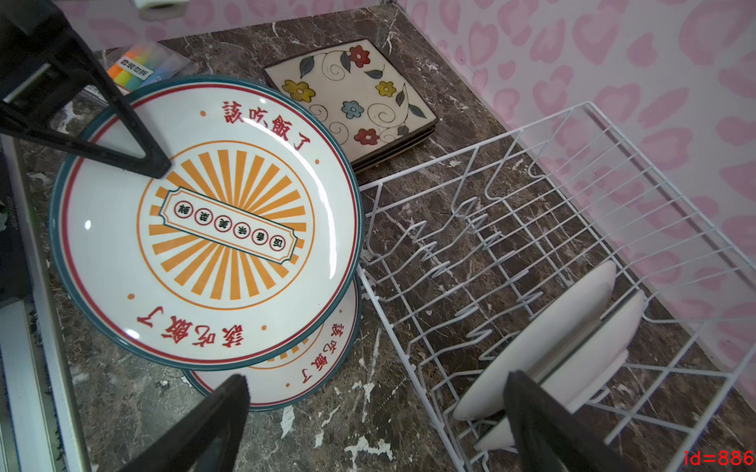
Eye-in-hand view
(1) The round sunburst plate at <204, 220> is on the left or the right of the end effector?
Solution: left
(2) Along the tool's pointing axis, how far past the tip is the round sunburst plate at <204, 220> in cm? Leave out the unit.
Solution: 12.7
